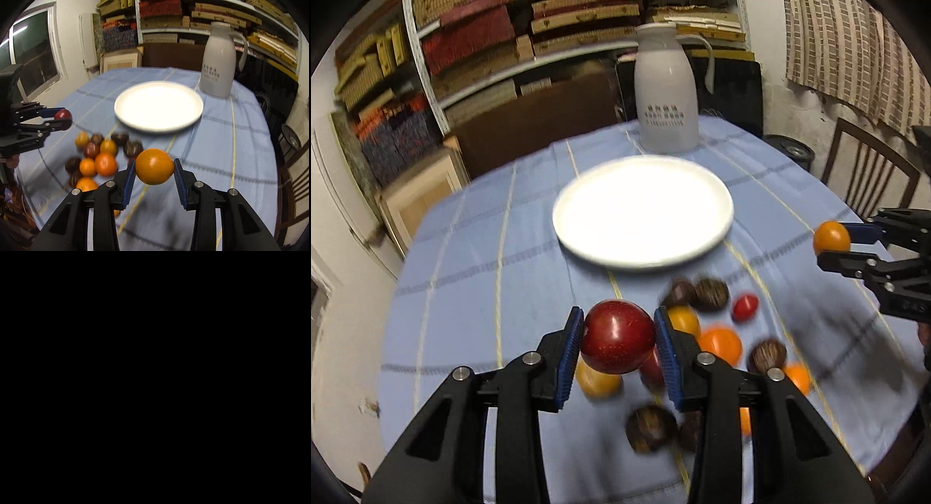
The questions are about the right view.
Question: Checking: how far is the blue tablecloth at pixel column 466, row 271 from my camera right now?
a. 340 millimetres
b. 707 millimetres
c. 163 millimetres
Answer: a. 340 millimetres

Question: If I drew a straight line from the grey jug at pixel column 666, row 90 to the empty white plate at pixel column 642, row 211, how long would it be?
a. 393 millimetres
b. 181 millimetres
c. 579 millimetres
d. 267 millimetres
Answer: d. 267 millimetres

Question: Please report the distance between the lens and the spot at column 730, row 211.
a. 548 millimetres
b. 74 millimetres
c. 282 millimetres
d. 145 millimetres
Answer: c. 282 millimetres

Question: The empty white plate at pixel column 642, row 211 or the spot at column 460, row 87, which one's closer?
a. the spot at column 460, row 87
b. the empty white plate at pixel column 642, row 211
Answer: b. the empty white plate at pixel column 642, row 211

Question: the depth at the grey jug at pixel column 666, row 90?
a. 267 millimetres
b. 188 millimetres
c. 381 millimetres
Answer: c. 381 millimetres

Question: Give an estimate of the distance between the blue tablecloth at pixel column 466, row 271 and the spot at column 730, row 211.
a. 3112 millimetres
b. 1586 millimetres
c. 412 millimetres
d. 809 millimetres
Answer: c. 412 millimetres

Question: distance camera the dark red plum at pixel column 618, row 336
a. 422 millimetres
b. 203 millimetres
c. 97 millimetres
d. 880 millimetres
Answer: c. 97 millimetres

